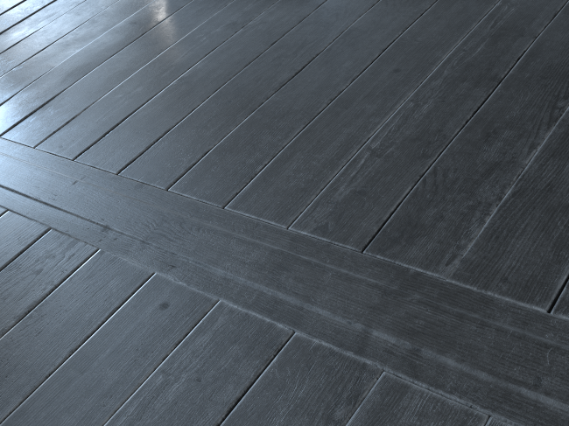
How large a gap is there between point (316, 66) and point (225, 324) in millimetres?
891

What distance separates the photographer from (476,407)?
3.71 ft

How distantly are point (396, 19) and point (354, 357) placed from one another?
3.84 ft

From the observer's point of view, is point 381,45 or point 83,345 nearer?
point 83,345

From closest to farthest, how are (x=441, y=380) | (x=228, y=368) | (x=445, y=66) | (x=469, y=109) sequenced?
(x=441, y=380) < (x=228, y=368) < (x=469, y=109) < (x=445, y=66)

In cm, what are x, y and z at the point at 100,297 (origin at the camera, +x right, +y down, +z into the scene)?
(-36, 16, 150)

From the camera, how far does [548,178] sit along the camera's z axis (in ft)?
4.82

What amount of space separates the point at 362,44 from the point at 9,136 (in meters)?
1.02

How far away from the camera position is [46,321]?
1484 mm

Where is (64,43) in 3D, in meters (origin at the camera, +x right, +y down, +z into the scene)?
(-0.75, -0.58, 2.57)

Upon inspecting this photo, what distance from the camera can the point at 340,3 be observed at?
7.50ft

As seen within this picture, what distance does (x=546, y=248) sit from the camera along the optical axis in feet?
4.37

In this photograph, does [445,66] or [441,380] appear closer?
[441,380]

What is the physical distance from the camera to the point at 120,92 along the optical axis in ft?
7.12

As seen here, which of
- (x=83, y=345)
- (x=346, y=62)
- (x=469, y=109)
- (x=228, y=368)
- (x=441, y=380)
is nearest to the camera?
(x=441, y=380)

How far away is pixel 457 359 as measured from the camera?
3.92 ft

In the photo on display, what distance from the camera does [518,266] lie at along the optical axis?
1318mm

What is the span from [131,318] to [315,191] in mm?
453

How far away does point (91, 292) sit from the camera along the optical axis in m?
1.52

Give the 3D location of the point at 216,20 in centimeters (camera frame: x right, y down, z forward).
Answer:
(-22, -61, 240)

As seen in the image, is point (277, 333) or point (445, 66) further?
point (445, 66)

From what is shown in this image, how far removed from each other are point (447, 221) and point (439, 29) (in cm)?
77

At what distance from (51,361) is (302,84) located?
94 cm
